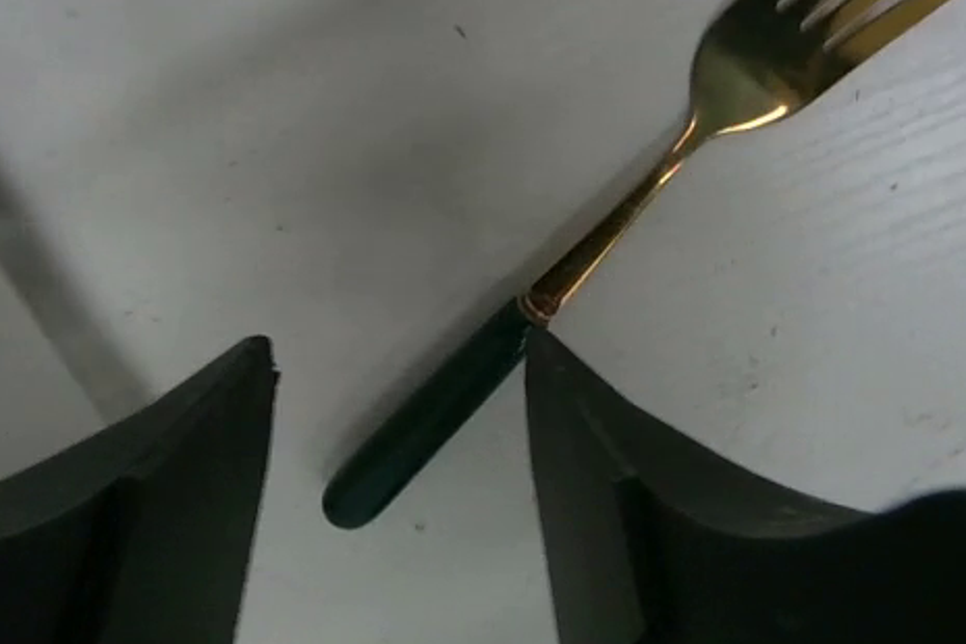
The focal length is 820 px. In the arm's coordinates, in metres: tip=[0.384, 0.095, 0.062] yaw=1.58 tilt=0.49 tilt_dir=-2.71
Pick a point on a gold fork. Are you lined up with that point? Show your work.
Gold fork: pixel (676, 165)
Where the gripper would land: (437, 270)
Error right in the image ~ 0.047 m
Error up in the image ~ 0.027 m
Image right, in the arm's axes = (cos(yaw), sin(yaw)) = (cos(1.58), sin(1.58)) = (-0.009, 1.000)
Image up, in the arm's axes = (-sin(yaw), cos(yaw)) = (-1.000, -0.009)
Move = error right * image right + error up * image up = 0.047 * (-0.009, 1.000) + 0.027 * (-1.000, -0.009) = (-0.027, 0.047) m
Goal = tip + move = (0.384, 0.095) + (-0.027, 0.047) = (0.357, 0.142) m
Length of the move = sqrt((-0.027)**2 + 0.047**2) = 0.054 m
Lined up (within 0.02 m)? 0.054 >= 0.02, so no
